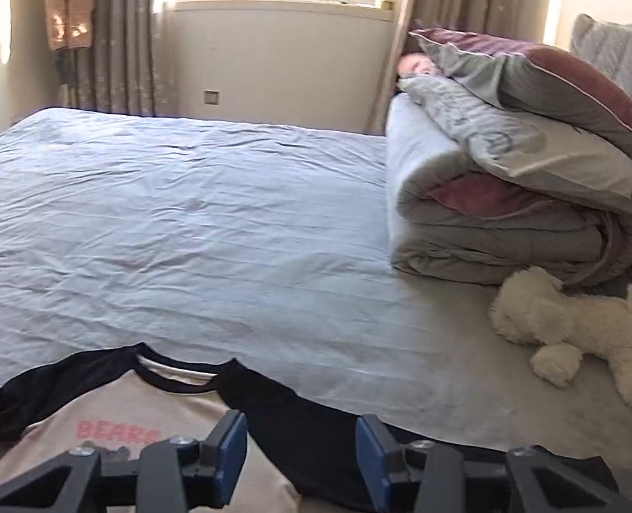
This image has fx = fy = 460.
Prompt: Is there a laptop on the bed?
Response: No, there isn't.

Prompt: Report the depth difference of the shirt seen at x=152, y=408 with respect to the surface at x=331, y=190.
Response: -0.633 m

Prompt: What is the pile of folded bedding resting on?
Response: The folded bedding is resting on the bed.

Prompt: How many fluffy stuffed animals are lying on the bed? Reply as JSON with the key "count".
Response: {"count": 1}

